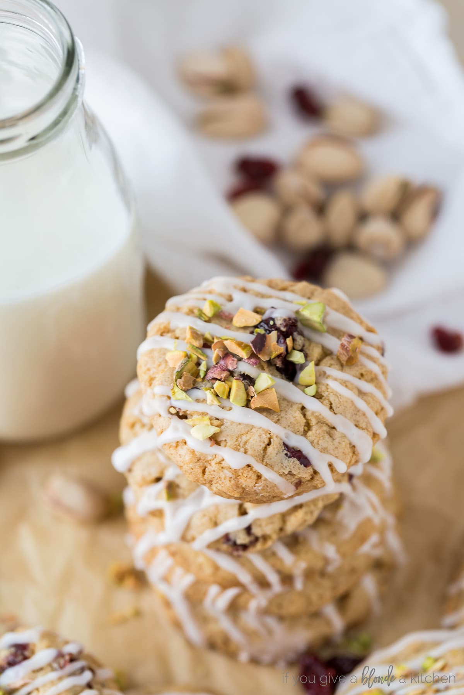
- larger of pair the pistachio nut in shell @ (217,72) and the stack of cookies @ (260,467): the stack of cookies
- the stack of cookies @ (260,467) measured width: 0.064 meters
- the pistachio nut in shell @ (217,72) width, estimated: 0.014 meters
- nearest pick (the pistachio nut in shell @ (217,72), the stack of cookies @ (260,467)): the stack of cookies
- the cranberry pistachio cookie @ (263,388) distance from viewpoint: 0.248 meters
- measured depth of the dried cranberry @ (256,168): 0.364 meters
